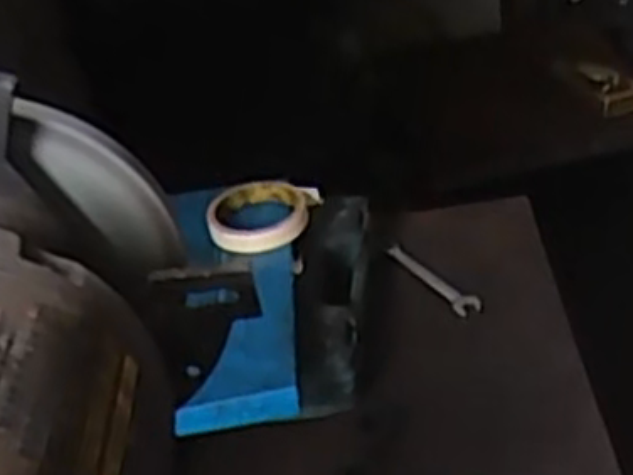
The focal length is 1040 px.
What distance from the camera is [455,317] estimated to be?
1.00m

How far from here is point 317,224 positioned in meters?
1.05

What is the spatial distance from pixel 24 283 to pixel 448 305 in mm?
731

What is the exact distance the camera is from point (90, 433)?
0.29 metres

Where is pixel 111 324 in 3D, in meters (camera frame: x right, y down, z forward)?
(-0.061, 0.027, 0.331)

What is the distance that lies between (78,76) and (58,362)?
200.3cm

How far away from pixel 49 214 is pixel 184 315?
64 mm

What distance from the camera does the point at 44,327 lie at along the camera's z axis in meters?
0.30

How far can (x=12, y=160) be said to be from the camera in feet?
1.27

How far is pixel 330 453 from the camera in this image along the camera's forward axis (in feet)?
2.75

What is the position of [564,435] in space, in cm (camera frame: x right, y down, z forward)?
(20.8, 16.6, 84.9)

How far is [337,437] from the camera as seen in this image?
0.86 metres

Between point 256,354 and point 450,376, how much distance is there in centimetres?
18.3

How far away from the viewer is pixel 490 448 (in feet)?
2.78

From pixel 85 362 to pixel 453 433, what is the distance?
600 millimetres

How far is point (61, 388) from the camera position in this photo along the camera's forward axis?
0.947 feet

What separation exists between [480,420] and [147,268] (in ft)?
1.72

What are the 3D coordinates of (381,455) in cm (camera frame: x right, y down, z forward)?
(5.4, 17.7, 84.2)
